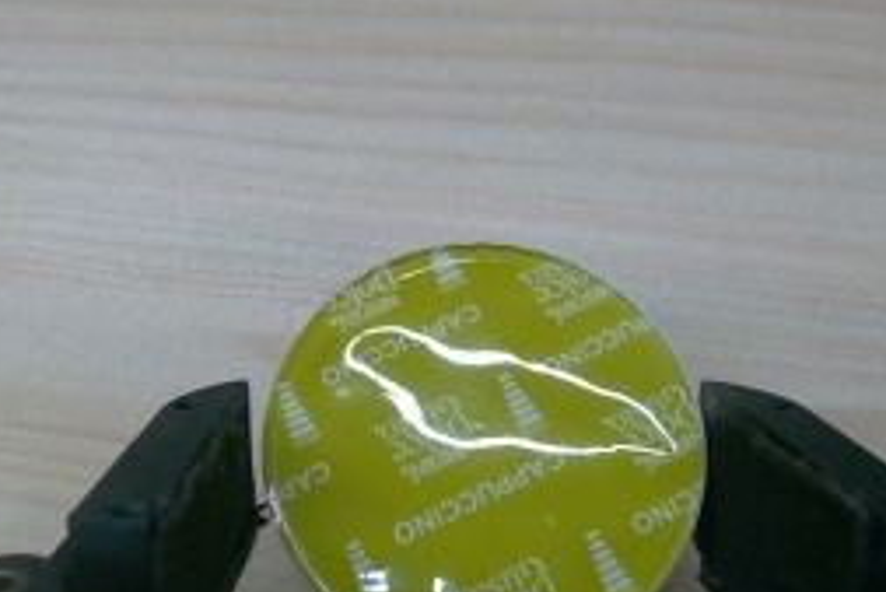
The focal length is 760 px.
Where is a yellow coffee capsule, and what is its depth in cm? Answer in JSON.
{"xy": [485, 436], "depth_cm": 8.0}
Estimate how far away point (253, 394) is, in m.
0.133
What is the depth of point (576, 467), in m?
0.078
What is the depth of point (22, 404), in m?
0.134
